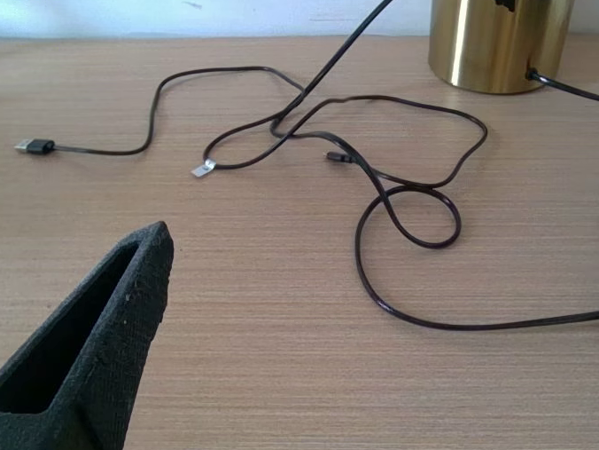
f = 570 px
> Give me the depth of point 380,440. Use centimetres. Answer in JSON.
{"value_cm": 26.9}
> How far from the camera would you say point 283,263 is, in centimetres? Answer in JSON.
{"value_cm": 35.9}
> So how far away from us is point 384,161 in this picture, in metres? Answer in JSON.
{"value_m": 0.424}
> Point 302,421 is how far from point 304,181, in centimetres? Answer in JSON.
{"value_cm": 18.5}
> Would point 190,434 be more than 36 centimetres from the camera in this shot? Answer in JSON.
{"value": false}
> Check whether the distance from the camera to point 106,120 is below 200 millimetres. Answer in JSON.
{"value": false}
